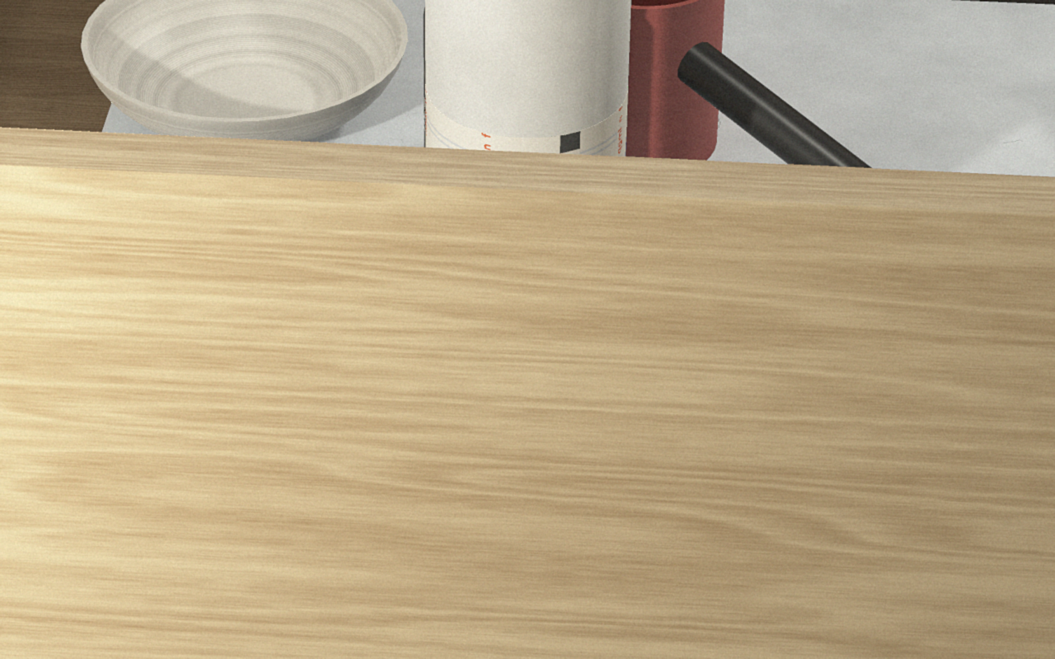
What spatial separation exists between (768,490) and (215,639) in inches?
7.22

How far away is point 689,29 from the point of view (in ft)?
5.095

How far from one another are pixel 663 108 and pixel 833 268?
0.687 meters

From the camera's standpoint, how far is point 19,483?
958 mm

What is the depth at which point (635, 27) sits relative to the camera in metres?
1.545

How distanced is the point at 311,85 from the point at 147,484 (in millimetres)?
727

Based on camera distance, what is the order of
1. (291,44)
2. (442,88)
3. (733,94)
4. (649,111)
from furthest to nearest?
(291,44) > (649,111) > (733,94) > (442,88)

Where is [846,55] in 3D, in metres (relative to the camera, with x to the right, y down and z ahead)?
(0.172, -0.148, 1.701)

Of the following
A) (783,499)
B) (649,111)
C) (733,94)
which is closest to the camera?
(783,499)

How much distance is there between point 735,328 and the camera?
907 millimetres

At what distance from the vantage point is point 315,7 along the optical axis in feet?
5.536

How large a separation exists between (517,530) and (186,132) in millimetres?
655

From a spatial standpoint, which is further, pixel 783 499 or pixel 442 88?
pixel 442 88

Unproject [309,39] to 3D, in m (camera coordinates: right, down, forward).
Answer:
(-0.116, -0.155, 1.684)

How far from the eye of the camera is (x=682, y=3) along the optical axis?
1.544 meters

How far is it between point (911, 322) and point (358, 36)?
808 millimetres

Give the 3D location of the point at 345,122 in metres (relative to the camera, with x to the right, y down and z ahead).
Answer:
(-0.092, -0.105, 1.598)

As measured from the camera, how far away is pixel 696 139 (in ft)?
5.235

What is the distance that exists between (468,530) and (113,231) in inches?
5.71

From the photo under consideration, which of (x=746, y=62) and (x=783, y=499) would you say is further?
(x=746, y=62)

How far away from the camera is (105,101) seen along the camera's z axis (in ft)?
10.684

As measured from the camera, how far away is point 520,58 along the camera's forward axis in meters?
1.313

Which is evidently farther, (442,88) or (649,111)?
(649,111)
